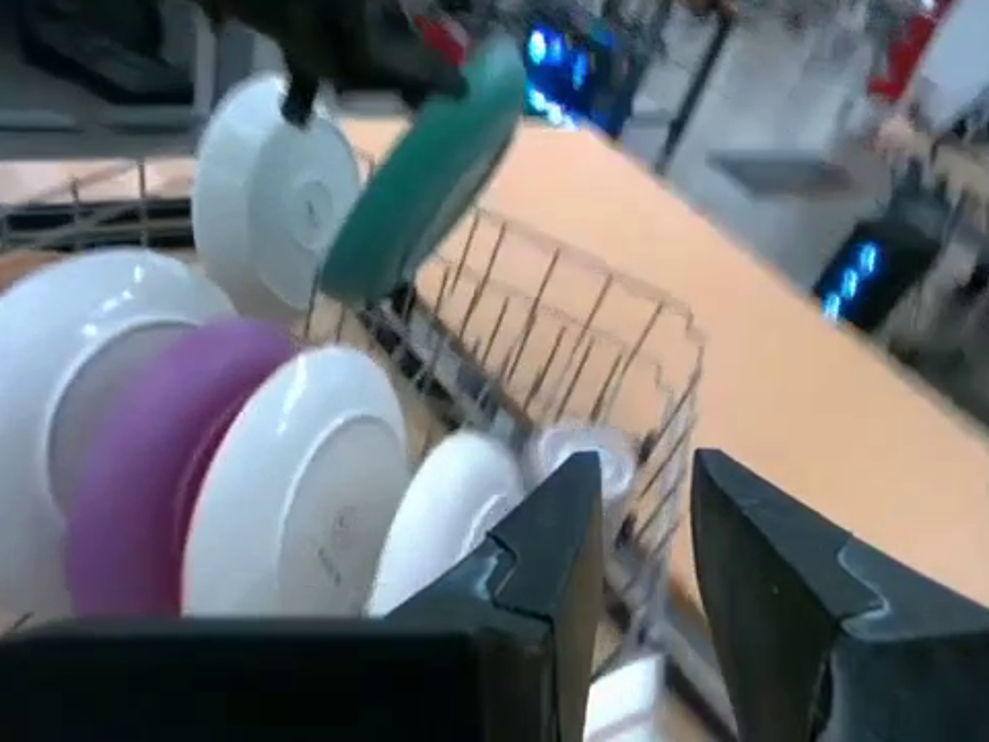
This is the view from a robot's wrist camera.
Pointing the fingers straight at the green plate at x=431, y=176 calls for a shift of 4.3 inches left and 0.8 inches up.
The Euclidean distance from the gripper fingertips to the white plate at x=101, y=308 is 14.7 inches.
Projected onto the approach axis, the distance from the fingertips to the green plate at x=431, y=176 comes to 14.3 inches.
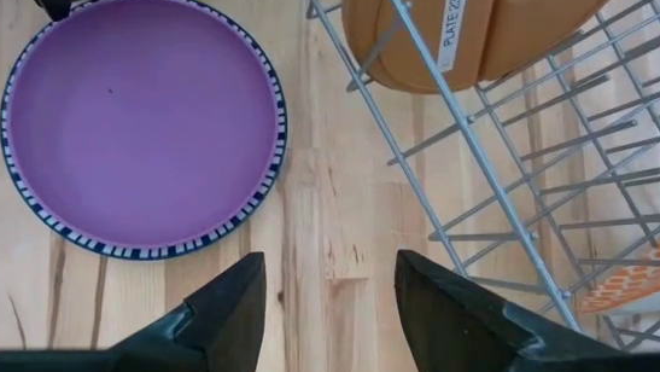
Pointing the fingers straight at the round purple plate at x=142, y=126 calls for a shift of 5.2 inches left and 0.3 inches up.
The Euclidean distance from the gripper fingertips to the white label is 8.2 inches.
Projected onto the approach axis, the distance from the fingertips to the round purple plate comes to 8.8 inches.
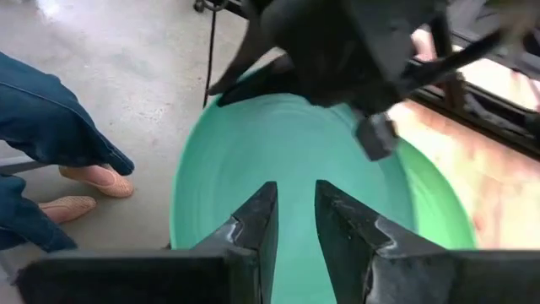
The Euclidean distance from the gripper fingertips to the green plate at x=239, y=144 is 4.2 inches.
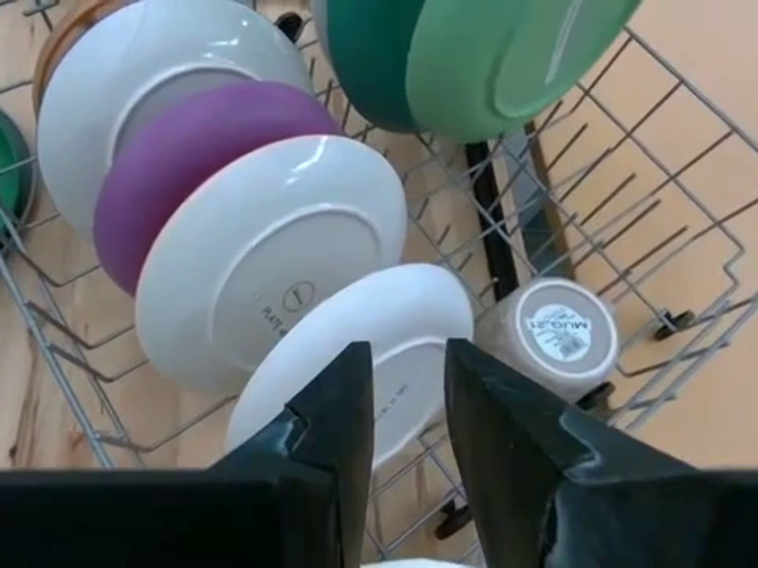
The Euclidean distance from the gripper fingertips to the white plate at x=288, y=226 is 8.2 inches.
